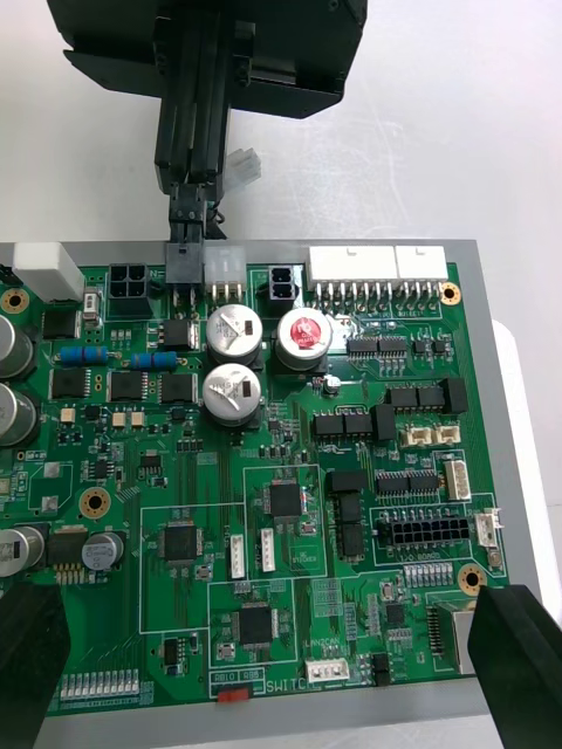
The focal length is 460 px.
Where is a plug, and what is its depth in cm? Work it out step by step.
Location: (183, 260)
Edge pixels: (165, 264), (203, 264)
Apparent span = 203 - 165 = 38 px
Actual span ≈ 1.2 cm
Depth = focal length * actual span / apparent span = 460 * 1.2 / 38 = 14.5 cm
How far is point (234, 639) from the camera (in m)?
0.136
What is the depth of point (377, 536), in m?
0.146
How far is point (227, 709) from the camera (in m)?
0.132
